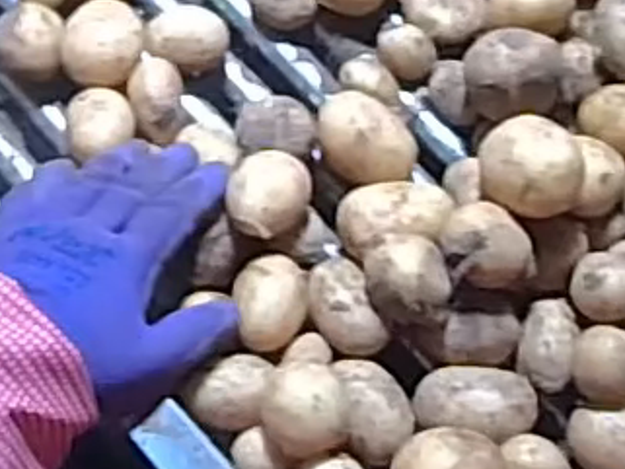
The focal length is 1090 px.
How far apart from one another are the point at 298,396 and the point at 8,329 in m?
0.131

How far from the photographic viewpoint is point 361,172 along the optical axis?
21.98 inches

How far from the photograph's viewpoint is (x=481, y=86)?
556 millimetres

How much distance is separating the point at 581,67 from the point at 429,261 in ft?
0.485

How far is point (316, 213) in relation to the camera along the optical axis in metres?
0.571

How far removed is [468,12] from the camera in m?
0.607

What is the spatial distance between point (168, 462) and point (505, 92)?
0.245m

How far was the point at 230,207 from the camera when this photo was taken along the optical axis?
533 mm

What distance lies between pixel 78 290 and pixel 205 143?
0.415ft

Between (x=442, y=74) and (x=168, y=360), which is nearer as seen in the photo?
(x=168, y=360)

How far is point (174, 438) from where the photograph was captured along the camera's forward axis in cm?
49.0

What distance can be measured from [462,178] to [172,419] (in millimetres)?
196

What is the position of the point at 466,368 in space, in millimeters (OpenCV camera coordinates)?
(74, 65, 525)

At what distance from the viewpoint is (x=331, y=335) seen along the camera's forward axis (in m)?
0.533

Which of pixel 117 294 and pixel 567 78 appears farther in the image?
pixel 567 78

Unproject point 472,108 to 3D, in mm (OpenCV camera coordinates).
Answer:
(85, -67, 585)

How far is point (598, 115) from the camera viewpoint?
0.571m

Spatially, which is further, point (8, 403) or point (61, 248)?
point (61, 248)

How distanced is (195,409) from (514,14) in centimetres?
25.8

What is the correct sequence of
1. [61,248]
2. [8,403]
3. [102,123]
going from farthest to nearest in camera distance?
1. [102,123]
2. [61,248]
3. [8,403]

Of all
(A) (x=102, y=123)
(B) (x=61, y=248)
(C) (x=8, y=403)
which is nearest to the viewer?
(C) (x=8, y=403)

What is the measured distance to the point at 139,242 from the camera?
497 millimetres

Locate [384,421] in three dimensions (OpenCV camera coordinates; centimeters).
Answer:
(3.4, 8.8, 51.1)
